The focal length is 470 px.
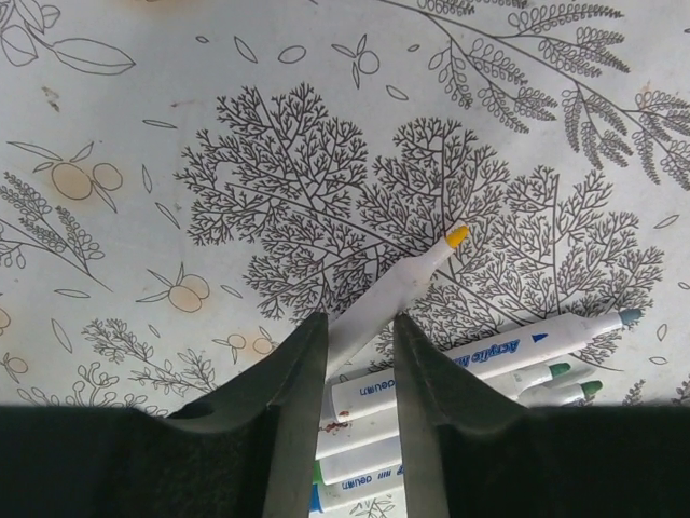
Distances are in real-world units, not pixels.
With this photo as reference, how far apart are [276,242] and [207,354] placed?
0.051 m

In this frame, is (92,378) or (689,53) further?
(92,378)

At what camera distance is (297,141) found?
0.432 ft

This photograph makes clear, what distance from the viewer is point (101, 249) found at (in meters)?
0.148

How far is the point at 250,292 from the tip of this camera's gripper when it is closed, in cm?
3.7

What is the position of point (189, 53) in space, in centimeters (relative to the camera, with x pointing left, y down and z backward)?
(4.0, -5.4, -12.3)

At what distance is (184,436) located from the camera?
0.138ft

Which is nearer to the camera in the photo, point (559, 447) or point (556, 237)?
point (559, 447)

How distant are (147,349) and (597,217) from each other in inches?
6.08

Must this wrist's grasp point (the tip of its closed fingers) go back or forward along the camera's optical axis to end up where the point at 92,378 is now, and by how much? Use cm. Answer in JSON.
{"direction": "forward", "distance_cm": 2.2}

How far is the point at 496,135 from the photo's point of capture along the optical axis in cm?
12.8

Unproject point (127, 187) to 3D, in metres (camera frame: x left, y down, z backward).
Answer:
(0.064, -0.021, -0.139)

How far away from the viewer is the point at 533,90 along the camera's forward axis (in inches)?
4.83

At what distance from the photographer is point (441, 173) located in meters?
0.134

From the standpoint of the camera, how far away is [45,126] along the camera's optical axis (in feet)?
0.435

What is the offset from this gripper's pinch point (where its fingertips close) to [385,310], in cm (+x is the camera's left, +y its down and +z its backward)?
(-0.8, -0.5, 0.1)

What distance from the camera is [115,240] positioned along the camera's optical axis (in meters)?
0.147

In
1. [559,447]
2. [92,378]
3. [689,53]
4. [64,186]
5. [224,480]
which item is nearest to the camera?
[559,447]

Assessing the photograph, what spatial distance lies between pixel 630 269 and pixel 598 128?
0.048 m

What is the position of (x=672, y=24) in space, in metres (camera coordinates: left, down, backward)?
(-0.084, -0.060, -0.114)

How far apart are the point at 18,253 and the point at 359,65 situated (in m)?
0.120

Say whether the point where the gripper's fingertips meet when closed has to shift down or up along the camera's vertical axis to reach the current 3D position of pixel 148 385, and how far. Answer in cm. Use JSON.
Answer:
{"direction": "down", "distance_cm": 2.5}

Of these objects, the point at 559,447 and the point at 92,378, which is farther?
the point at 92,378

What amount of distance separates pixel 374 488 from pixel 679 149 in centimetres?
15.9

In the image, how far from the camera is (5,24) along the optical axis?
12.2 cm

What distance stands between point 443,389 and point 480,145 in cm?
7.4

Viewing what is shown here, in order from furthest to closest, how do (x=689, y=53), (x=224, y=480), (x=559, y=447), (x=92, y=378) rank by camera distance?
(x=92, y=378), (x=689, y=53), (x=224, y=480), (x=559, y=447)
